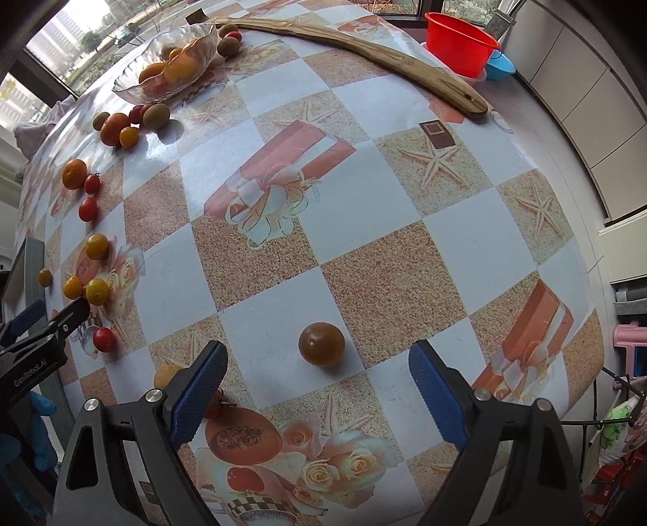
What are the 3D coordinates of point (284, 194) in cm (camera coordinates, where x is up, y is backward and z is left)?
(4.9, -14.4, 2.0)

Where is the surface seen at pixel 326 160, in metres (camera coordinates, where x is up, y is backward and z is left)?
(0.073, -0.145, -0.006)

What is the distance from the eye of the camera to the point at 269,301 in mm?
136

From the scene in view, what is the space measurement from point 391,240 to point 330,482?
0.148m

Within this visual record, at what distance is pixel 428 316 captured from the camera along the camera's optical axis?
12.5cm

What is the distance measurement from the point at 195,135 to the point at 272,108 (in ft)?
0.218

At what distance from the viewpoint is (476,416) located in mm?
57

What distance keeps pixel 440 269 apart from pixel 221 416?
0.518 feet

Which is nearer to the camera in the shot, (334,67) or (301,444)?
(301,444)

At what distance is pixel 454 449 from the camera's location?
106 millimetres

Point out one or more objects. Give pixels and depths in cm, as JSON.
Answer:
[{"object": "brown tomato", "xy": [322, 344], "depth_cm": 11.3}]

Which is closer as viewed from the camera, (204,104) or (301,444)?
(301,444)

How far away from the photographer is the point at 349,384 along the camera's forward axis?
124 millimetres

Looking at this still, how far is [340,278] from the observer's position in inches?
5.27

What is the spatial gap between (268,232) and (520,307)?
16.3 cm

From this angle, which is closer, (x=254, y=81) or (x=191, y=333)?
(x=191, y=333)

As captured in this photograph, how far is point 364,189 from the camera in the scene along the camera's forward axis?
5.50 inches

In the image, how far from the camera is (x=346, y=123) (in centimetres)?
14.8
